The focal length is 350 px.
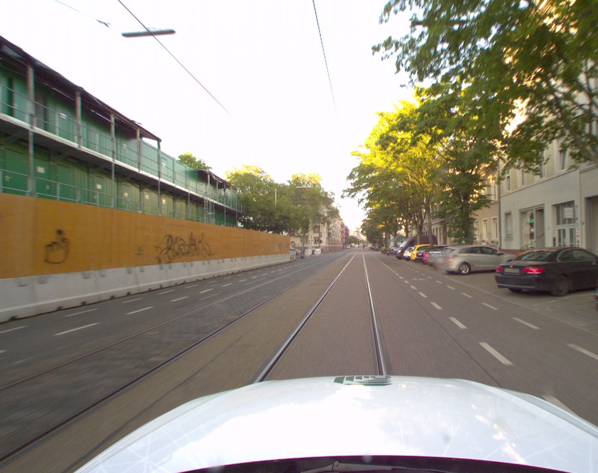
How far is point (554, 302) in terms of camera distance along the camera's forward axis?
25.7ft

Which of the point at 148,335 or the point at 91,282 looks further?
the point at 91,282

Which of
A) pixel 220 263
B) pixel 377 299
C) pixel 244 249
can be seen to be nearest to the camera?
pixel 377 299

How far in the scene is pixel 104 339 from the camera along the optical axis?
23.0 feet

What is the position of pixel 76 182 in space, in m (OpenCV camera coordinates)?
(-10.41, -2.55, 19.01)

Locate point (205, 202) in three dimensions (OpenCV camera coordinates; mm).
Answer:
(-7858, -2880, 32614)

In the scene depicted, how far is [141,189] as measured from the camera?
24.8 meters

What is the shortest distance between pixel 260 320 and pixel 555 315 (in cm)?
638

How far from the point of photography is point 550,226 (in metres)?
17.5

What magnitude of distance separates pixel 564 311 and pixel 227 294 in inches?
390

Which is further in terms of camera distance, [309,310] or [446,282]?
[446,282]

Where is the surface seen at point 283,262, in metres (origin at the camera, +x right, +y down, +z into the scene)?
(-1.35, 2.73, 37.38)

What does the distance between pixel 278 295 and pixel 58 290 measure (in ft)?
19.6

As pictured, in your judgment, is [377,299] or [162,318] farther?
[377,299]

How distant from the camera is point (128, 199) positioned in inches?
921

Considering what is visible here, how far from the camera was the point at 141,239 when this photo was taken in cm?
1463

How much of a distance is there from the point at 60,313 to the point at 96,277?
6.27 ft

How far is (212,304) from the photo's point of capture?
10.4 m

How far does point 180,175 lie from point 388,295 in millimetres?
24908

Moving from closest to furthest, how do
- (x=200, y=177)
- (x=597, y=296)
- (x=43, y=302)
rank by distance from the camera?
(x=597, y=296) < (x=43, y=302) < (x=200, y=177)

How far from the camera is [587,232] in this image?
564 inches

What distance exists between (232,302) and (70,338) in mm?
4047

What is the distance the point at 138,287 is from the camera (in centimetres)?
1416
